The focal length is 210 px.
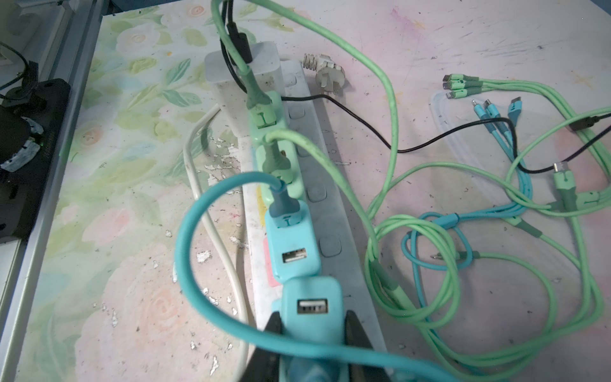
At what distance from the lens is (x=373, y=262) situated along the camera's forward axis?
5.95 inches

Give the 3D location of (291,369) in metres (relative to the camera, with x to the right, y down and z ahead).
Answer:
(-0.007, 0.054, 0.074)

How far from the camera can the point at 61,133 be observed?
0.824 ft

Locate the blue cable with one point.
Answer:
(185, 258)

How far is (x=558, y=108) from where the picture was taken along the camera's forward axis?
0.23 metres

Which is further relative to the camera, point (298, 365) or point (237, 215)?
point (237, 215)

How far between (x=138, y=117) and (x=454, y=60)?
391 millimetres

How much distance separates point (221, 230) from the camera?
198 millimetres

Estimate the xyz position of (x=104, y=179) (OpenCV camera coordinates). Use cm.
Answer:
(-21.6, -2.0, 22.5)

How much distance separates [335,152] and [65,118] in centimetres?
32.8

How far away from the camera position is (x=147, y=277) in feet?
0.61

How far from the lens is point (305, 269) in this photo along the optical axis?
0.10m

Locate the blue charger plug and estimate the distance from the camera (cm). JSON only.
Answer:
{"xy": [312, 298], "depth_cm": 8.5}

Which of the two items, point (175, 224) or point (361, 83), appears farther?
point (361, 83)

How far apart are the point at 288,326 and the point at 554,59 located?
1.337 ft

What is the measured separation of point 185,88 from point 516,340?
400mm

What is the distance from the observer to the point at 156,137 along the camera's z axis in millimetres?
243

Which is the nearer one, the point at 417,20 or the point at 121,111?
the point at 121,111

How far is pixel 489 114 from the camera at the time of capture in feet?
0.75
